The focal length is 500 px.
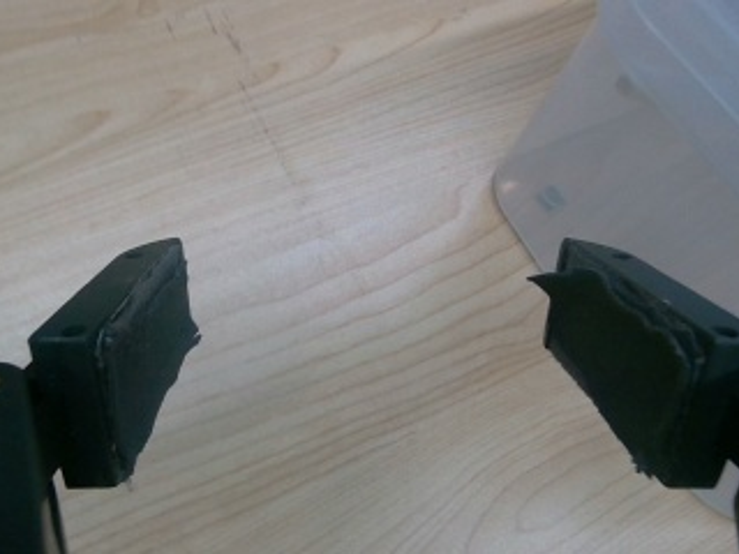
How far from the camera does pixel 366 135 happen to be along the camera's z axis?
0.769 feet

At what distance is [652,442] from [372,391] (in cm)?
11.6

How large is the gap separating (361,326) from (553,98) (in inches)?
4.29

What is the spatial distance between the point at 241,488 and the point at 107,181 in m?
0.13

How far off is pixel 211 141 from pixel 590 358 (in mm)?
180

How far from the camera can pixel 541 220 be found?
21.0cm

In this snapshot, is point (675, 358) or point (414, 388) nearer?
point (675, 358)

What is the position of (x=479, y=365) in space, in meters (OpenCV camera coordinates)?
(0.042, 0.035, 0.199)

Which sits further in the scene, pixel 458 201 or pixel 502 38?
pixel 502 38

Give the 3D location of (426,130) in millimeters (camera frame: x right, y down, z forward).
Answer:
(27, -70, 242)

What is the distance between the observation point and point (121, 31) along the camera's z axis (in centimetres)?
23.2

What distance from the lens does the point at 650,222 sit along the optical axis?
166 millimetres

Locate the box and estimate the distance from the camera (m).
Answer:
(675, 148), 0.148 m

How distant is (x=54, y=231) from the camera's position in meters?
0.19

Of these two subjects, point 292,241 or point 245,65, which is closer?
point 292,241

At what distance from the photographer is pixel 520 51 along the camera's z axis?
0.28 metres

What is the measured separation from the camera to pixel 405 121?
24.2 centimetres

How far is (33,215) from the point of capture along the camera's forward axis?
18.8 cm
